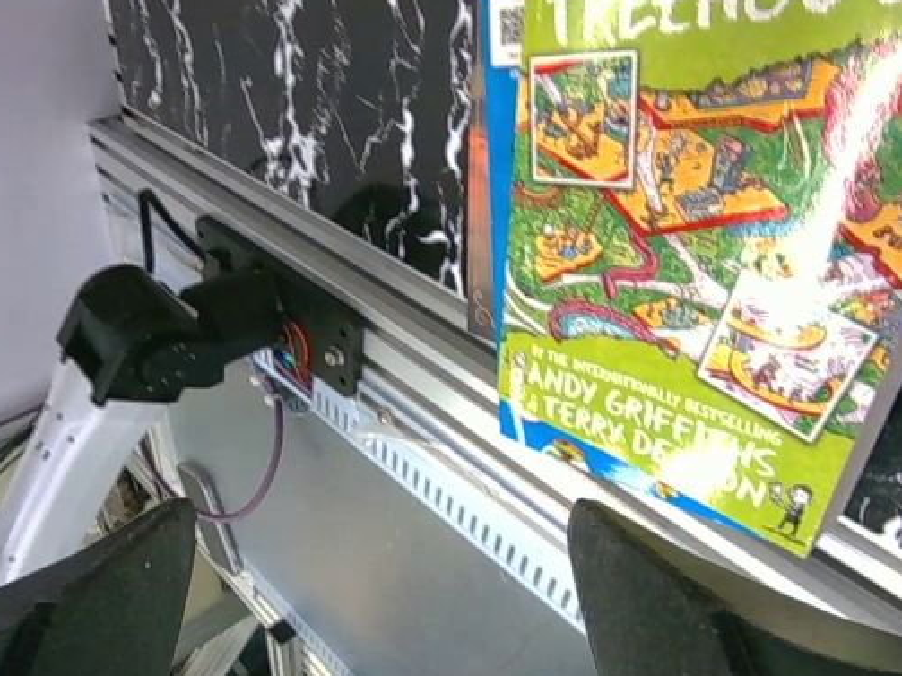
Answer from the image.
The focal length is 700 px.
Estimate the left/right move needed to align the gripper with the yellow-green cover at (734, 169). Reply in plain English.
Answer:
Around 0.095 meters right.
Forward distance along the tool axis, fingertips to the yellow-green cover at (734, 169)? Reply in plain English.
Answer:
The yellow-green cover at (734, 169): 0.090 meters.
